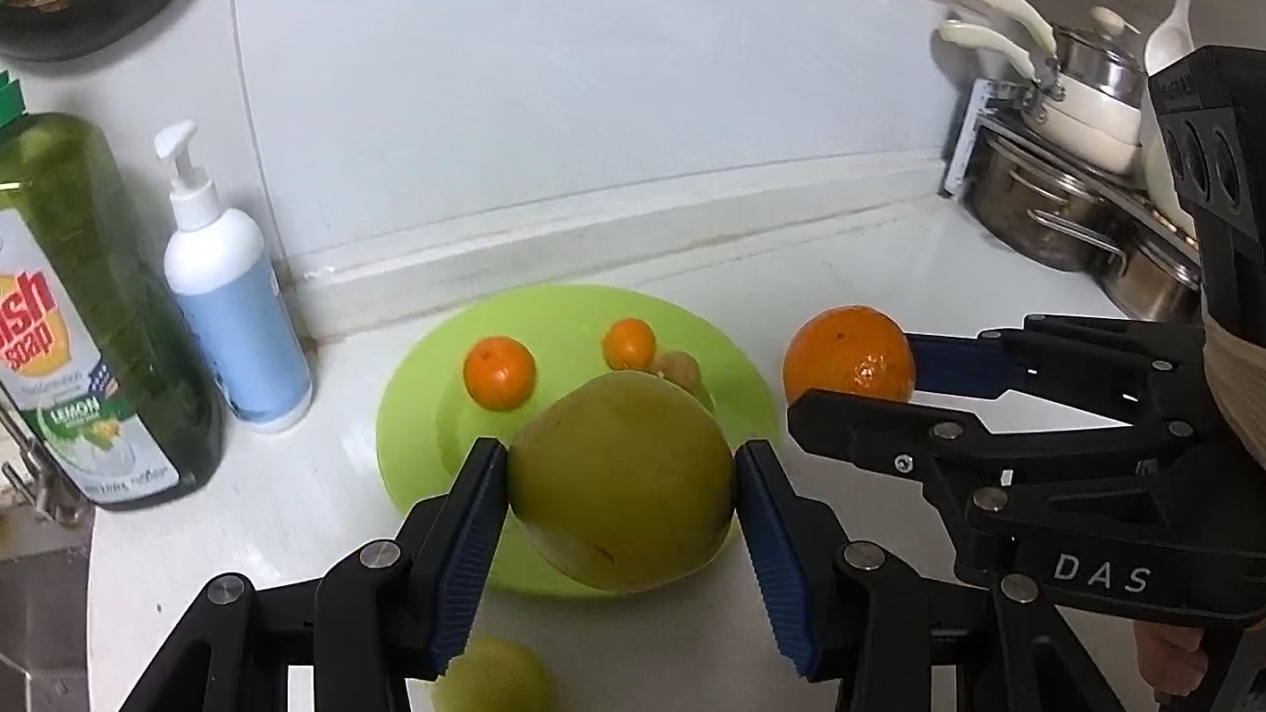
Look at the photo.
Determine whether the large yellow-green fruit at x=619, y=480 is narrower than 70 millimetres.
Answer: Yes
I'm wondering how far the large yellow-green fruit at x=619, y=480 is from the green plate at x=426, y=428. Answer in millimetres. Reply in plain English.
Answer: The segment joining the green plate at x=426, y=428 and the large yellow-green fruit at x=619, y=480 has a length of 215 millimetres.
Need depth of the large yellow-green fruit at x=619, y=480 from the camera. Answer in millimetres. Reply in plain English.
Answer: In this image, the depth of the large yellow-green fruit at x=619, y=480 is roughly 98 millimetres.
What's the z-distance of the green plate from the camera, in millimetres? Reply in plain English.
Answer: The green plate sits 282 millimetres from the camera.
